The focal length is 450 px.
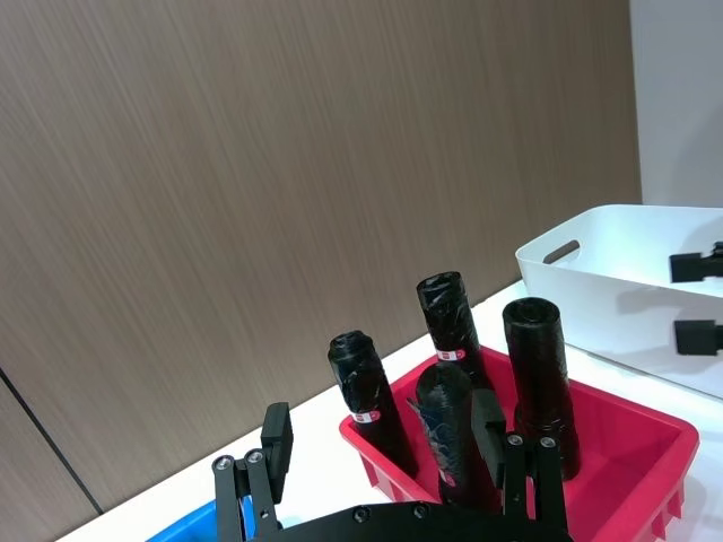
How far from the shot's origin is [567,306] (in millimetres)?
519

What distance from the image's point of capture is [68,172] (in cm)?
44.3

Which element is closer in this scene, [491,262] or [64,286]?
[64,286]

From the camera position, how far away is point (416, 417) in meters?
0.474

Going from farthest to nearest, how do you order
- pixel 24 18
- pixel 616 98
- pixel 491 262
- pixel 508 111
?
pixel 616 98
pixel 491 262
pixel 508 111
pixel 24 18

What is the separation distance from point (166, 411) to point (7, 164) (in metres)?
0.309

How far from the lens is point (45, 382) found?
0.463m

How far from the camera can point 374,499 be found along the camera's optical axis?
1.404ft

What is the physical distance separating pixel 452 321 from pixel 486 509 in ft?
0.548

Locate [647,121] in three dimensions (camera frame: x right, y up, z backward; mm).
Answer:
(509, 256, -788)

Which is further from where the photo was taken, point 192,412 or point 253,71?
point 192,412

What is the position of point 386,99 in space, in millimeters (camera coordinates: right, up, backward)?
(31, 215, -580)

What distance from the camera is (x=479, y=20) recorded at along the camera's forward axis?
61.9cm

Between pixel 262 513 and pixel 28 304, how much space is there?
431 millimetres

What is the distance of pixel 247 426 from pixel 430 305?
1.034 ft

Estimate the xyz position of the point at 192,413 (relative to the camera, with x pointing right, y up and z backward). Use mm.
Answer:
(-208, -182, -540)

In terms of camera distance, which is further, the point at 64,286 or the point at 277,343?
the point at 277,343

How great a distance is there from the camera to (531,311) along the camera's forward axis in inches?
13.57

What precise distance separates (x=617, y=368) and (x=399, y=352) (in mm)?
285

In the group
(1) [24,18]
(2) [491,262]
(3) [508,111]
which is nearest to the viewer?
(1) [24,18]

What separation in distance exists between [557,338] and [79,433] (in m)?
0.501

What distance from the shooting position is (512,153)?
0.690 meters

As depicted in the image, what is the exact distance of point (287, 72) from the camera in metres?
0.519
